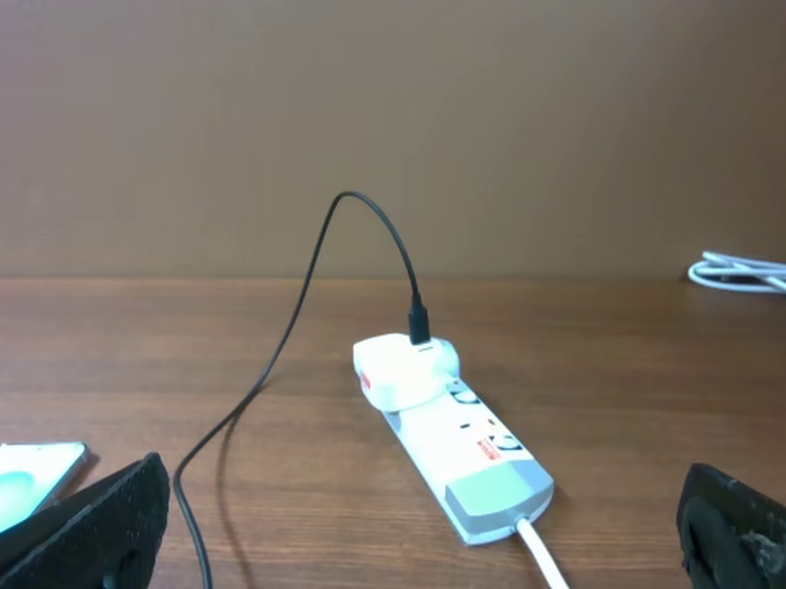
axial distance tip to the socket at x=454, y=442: 0.203 m
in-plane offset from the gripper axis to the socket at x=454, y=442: 0.019 m right and 0.161 m down
